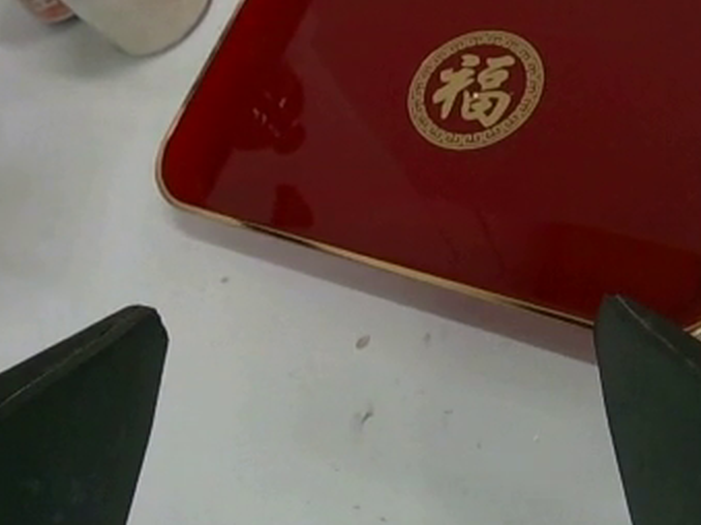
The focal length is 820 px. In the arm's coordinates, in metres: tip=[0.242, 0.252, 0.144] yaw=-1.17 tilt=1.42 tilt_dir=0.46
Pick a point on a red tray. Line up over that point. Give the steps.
Red tray: pixel (513, 102)
Where the gripper would land: (547, 470)
Error right in the picture ≈ 0.003 m
Error up in the picture ≈ 0.136 m
Picture right, in the arm's axes = (cos(yaw), sin(yaw)) = (cos(-1.17), sin(-1.17)) = (0.390, -0.921)
Picture up, in the arm's axes = (-sin(yaw), cos(yaw)) = (0.921, 0.390)
Move = error right × picture right + error up × picture up = 0.003 × (0.390, -0.921) + 0.136 × (0.921, 0.390) = (0.126, 0.050) m
Target = tip + move = (0.242, 0.252) + (0.126, 0.050) = (0.368, 0.302) m
Length of the move = √(0.126² + 0.050²) = 0.136 m
Lined up before moving (within 0.02 m)? 0.136 ≥ 0.02, so no
